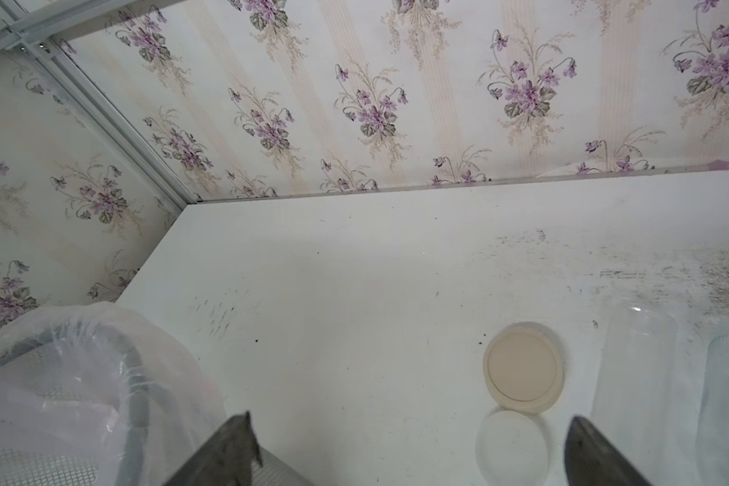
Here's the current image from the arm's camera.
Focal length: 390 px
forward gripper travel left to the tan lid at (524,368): 9.2in
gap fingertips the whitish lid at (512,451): 12.9in
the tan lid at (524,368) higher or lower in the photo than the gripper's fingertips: higher
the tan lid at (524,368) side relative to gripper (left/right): right
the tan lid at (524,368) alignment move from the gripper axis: 4.8in to the right, 8.8in down
